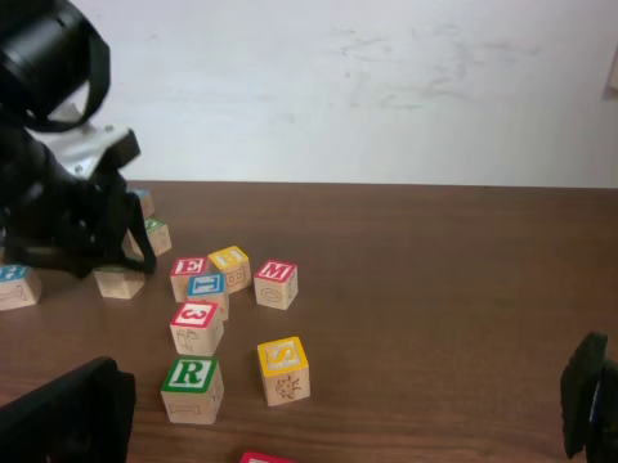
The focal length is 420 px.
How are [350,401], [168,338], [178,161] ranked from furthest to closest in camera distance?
1. [178,161]
2. [168,338]
3. [350,401]

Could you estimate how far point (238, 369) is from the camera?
0.320m

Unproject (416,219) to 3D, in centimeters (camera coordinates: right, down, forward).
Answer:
(13.5, -1.5, 52.0)

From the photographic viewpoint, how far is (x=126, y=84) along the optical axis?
587mm

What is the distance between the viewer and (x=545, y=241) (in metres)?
0.464

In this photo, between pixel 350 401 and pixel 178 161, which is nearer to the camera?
pixel 350 401

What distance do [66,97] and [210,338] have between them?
0.642 ft

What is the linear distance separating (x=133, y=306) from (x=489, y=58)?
50.3cm

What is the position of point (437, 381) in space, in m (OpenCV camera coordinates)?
(0.094, 0.110, 0.302)

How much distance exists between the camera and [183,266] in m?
0.389

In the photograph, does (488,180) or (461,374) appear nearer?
(461,374)

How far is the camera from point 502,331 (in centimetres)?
34.4

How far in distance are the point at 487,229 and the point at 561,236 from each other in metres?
0.084

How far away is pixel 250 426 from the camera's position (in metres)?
0.278

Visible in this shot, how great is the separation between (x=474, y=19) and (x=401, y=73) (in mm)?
106

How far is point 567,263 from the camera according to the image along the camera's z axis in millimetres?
426

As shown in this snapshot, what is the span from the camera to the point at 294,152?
611 millimetres

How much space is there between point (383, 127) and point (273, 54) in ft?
0.577

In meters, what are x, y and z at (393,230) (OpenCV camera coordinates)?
(0.101, -0.001, 0.496)

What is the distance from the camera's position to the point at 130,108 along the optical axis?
0.605 m

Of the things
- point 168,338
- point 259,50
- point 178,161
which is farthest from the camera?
point 178,161

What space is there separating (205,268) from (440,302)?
0.716 ft

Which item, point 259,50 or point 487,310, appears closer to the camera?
point 487,310
